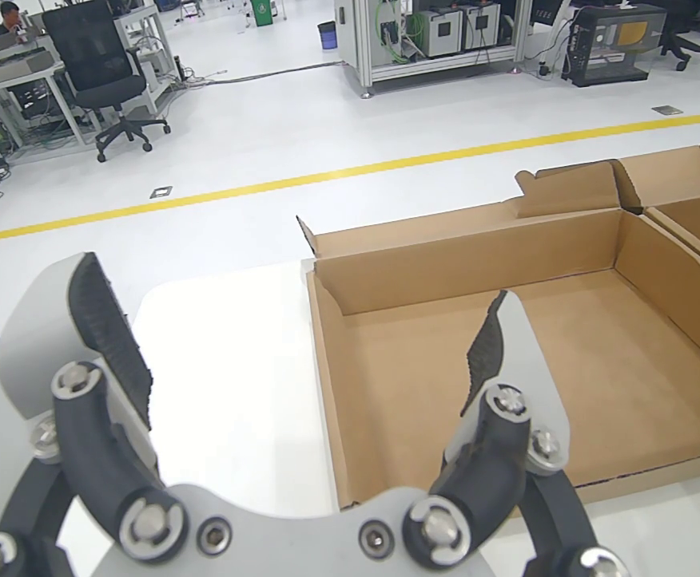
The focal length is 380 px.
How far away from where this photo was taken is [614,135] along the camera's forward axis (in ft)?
6.918

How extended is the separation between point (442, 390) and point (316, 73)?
373.0 cm

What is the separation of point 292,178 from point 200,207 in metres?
0.528

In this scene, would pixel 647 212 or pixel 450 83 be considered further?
pixel 450 83

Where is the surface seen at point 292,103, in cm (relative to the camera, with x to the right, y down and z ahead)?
(-44.3, -147.0, 292.3)

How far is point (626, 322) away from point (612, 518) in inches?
7.15

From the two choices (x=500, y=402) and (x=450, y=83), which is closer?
(x=500, y=402)

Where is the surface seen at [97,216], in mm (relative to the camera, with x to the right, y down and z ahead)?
(-1446, -412, 1991)

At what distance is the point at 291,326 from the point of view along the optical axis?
0.416 meters

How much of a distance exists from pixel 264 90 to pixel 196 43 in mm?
2404

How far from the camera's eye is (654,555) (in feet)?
0.802

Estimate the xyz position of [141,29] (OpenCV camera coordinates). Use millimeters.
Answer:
(-1800, -2271, 2944)

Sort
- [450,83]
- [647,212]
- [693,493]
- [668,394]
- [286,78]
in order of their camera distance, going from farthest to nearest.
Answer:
1. [286,78]
2. [450,83]
3. [647,212]
4. [668,394]
5. [693,493]

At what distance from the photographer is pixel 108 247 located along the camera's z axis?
176.1 centimetres

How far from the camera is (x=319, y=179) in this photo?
2.033 m

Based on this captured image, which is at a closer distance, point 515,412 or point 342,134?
point 515,412

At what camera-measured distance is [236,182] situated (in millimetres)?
2114

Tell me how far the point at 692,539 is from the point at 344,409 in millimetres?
232

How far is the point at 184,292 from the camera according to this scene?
45.8 cm

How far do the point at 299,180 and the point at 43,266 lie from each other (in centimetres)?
139.6

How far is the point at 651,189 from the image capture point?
17.12 inches

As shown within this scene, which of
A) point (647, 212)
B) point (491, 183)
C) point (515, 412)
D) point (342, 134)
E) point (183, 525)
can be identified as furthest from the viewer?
point (342, 134)

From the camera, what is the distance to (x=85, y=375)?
6.9 cm
